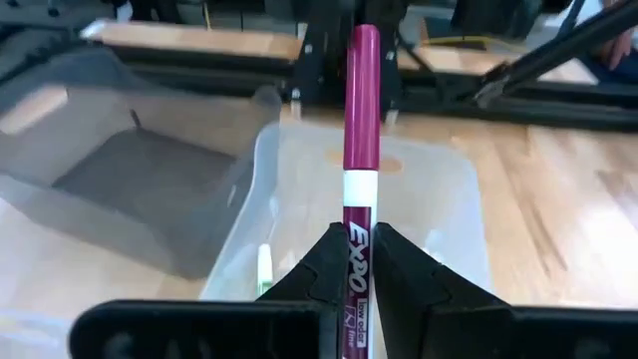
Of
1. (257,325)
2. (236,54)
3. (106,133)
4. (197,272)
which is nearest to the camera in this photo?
(257,325)

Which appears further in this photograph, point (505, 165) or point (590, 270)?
point (505, 165)

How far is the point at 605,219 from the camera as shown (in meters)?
0.276

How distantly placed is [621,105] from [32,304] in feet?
1.903

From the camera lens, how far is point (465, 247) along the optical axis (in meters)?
0.191

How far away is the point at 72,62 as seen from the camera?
26.8 cm

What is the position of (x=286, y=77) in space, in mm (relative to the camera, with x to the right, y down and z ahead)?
(-43, -127, 388)

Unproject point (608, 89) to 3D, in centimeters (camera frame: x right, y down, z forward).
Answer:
(33.7, -11.1, 37.7)

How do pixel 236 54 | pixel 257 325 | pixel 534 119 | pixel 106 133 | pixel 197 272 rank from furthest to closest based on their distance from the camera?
1. pixel 236 54
2. pixel 534 119
3. pixel 106 133
4. pixel 197 272
5. pixel 257 325

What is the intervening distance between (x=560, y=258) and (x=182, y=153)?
335 millimetres

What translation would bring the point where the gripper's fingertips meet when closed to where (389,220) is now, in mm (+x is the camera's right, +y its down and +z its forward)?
(44, 11, 153)

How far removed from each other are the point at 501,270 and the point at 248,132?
23.4 cm

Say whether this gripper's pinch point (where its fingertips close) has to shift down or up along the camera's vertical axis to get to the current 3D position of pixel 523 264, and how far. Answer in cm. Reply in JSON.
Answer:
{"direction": "down", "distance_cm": 4.3}

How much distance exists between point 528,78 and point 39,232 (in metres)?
0.451

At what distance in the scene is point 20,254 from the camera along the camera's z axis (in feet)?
0.753

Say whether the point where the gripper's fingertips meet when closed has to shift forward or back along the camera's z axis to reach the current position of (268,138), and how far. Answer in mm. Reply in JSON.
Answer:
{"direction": "forward", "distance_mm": 110}

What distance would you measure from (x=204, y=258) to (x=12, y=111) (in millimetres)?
194

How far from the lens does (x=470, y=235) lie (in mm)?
187

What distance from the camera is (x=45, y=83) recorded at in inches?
10.23

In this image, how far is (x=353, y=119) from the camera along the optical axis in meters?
0.106

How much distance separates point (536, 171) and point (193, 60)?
15.71 inches

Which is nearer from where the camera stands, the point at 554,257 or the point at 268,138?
the point at 268,138

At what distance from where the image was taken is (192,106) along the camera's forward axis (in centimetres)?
29.3

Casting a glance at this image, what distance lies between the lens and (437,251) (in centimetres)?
23.6

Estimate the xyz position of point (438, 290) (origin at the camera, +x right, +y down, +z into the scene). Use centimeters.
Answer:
(2.2, 2.1, 6.2)

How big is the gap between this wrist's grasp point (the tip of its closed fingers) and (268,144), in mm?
130
